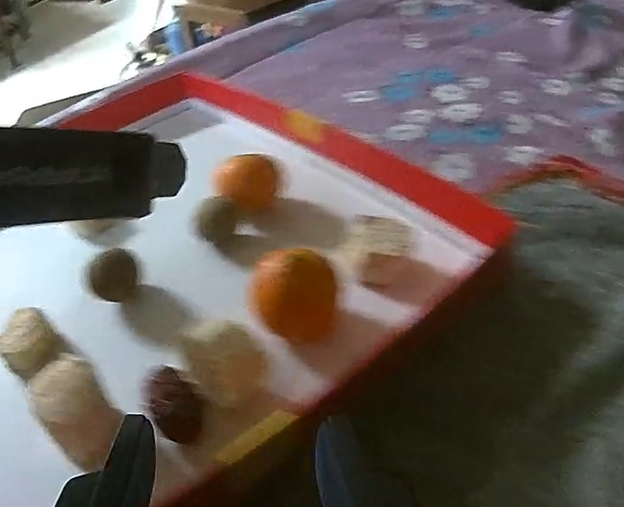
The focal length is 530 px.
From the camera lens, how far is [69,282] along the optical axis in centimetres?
23.3

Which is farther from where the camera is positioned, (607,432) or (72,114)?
(72,114)

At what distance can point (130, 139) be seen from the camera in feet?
0.349

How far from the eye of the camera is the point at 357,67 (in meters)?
0.393

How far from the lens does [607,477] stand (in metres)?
0.157

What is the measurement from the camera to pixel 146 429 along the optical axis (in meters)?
0.105

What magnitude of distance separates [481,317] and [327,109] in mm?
195

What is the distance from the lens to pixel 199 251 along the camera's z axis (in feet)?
0.794

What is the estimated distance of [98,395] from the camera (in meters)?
0.159

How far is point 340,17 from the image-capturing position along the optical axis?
460 mm

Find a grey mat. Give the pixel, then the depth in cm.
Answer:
[569,375], 18.5 cm

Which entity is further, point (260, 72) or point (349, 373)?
point (260, 72)

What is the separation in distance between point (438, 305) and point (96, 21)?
344.2 centimetres

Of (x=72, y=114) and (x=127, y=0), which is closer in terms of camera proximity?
(x=72, y=114)

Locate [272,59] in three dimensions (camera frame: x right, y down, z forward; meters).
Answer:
(-0.028, -0.159, 0.416)

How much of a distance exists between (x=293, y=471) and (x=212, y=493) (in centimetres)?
3.5

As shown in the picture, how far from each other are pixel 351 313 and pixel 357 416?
0.044 meters

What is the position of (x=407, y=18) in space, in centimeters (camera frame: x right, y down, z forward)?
(9.5, -21.8, 46.0)

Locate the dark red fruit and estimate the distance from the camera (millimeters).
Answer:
[175, 401], 166 millimeters
